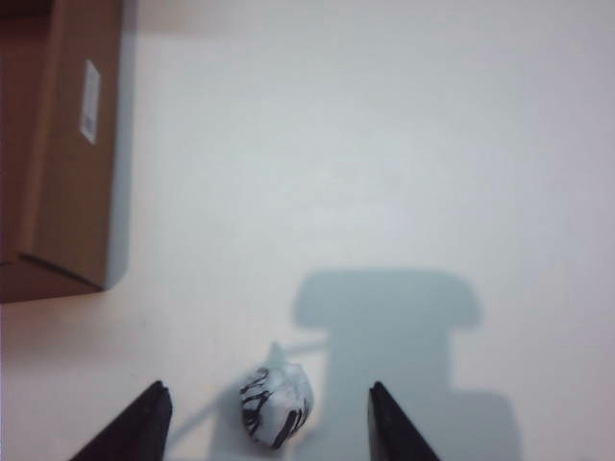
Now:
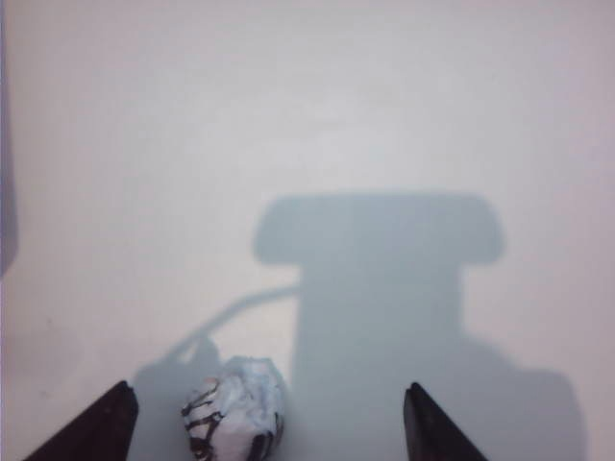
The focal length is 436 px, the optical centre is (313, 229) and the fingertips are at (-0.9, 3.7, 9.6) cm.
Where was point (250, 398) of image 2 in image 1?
[289, 385]
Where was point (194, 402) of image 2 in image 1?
[250, 385]
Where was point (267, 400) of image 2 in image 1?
[299, 389]
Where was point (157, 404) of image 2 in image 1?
[224, 387]
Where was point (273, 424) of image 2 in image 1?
[302, 405]
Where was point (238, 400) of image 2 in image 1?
[281, 385]
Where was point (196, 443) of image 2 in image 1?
[248, 413]
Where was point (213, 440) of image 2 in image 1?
[262, 411]
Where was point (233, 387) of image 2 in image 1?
[277, 377]
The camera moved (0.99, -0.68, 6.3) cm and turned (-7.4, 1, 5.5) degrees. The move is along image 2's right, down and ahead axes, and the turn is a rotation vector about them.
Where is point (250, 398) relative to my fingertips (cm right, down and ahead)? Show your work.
In image 1: (289, 385)
Lens distortion: small
Without the rotation = (289, 385) rotated by (7.4, -1, -5.5) degrees = (294, 326)
Shift in y = 326 − 398 = -72 px
Pixels from centre = 326 − 229 = 97 px
Depth = (focal length × move down − pixels from centre × move ahead) / shift = (436 × (-0.68) − 97 × 6.3) / (-72) = (-296.48 − 611.1) / (-72) = -907.58 / (-72) = 12.6 cm
Right of the camera = (x − centre x) × depth / focal length = (250 − 313) × 12.6 / 436 = -1.8 cm
Down from the camera = (y − centre y) × depth / focal length = (398 − 229) × 12.6 / 436 = 4.9 cm
Offset = (right, down, depth) − fingertips = (-1.8, 4.9, 12.6) − (-0.9, 3.7, 9.6) = (-0.9, 1.2, 3.0) cm
Would closing now pinch that exact spot? no
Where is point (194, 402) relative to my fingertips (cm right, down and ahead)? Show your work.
In image 1: (250, 385)
Lens distortion: small
Without the rotation = (250, 385) rotated by (7.4, -1, -5.5) degrees = (257, 330)
Shift in y = 330 − 402 = -72 px
Pixels from centre = 330 − 229 = 101 px
Depth = (focal length × move down − pixels from centre × move ahead) / shift = (436 × (-0.68) − 101 × 6.3) / (-72) = (-296.48 − 636.3) / (-72) = -932.78 / (-72) = 13.0 cm
Right of the camera = (x − centre x) × depth / focal length = (194 − 313) × 13.0 / 436 = -3.5 cm
Down from the camera = (y − centre y) × depth / focal length = (402 − 229) × 13.0 / 436 = 5.2 cm
Offset = (right, down, depth) − fingertips = (-3.5, 5.2, 13.0) − (-0.9, 3.7, 9.6) = (-2.6, 1.5, 3.4) cm
Would closing now pinch that exact spot? no
